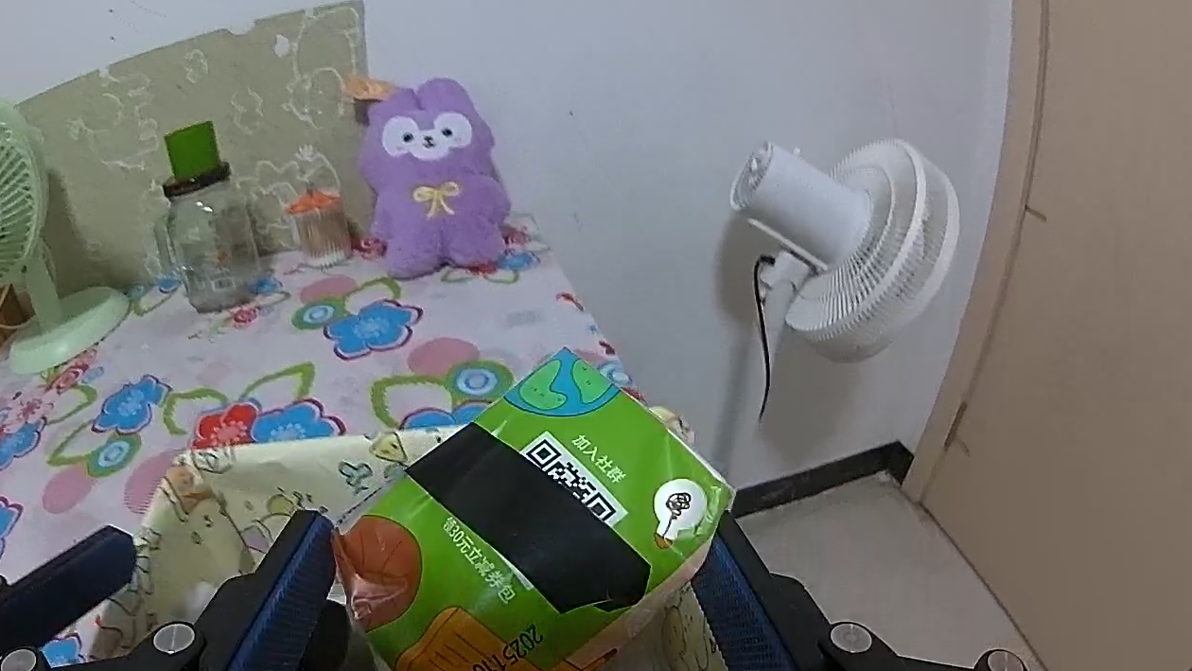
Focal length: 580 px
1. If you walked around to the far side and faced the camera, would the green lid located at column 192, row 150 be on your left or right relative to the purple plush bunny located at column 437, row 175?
right
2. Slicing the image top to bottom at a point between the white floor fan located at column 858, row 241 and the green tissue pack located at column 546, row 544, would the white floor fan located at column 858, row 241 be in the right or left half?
right
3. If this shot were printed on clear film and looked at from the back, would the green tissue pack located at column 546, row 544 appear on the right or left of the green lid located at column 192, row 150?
left
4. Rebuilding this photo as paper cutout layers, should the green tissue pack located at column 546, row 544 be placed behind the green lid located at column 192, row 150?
no
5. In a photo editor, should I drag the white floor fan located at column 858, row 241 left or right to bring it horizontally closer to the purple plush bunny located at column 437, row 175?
left
